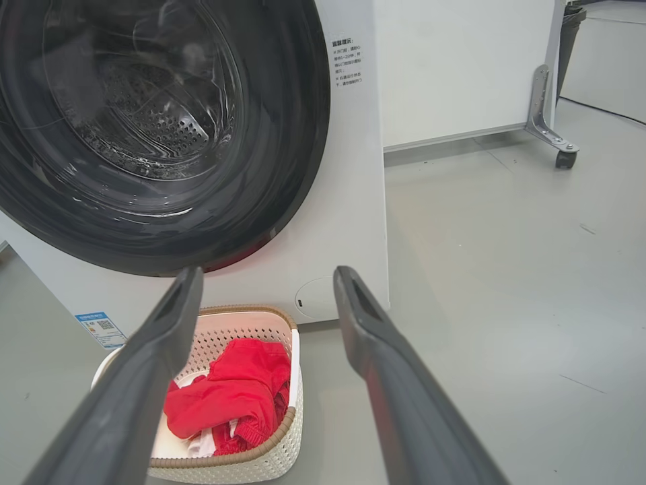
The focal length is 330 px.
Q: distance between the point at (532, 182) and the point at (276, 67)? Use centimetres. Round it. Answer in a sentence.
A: Measured in 3D, the distance from the point at (532, 182) to the point at (276, 67) is 89 centimeters.
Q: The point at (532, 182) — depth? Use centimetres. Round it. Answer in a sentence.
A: The depth at the point at (532, 182) is 100 centimeters.
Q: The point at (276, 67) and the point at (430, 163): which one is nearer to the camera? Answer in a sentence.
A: In this photo, of the point at (276, 67) and the point at (430, 163), the one closer to the camera is the point at (276, 67).
